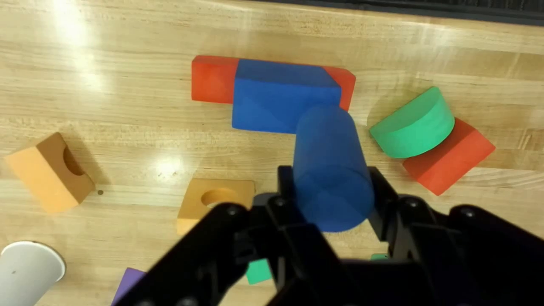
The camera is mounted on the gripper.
Question: How wide should I open the fingers to get around the blue cylinder? No need to be exact.
Answer: 4 centimetres

Question: Work out which of the blue block at 280,88 and the green half-round is closer to the camera.
Answer: the blue block

Question: the green half-round how wide
No need to be exact.
Answer: 5 centimetres

